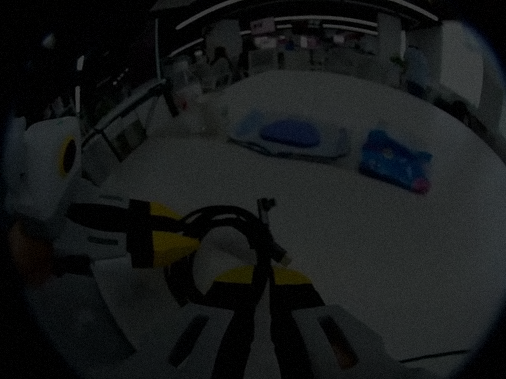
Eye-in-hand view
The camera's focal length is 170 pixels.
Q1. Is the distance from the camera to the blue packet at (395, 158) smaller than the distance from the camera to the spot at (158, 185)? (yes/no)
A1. yes

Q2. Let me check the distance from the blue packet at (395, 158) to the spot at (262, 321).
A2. approximately 11.0 inches

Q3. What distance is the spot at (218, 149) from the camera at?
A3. approximately 11.6 inches

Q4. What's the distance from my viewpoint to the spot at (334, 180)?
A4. approximately 8.2 inches

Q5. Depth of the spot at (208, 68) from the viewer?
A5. approximately 78.4 inches

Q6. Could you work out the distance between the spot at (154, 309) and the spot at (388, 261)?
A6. approximately 10.3 inches

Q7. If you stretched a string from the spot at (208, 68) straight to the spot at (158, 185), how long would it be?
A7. approximately 104.8 inches

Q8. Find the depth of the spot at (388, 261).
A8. approximately 5.0 inches

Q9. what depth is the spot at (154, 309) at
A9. approximately 4.9 inches

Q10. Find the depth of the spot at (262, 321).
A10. approximately 4.6 inches

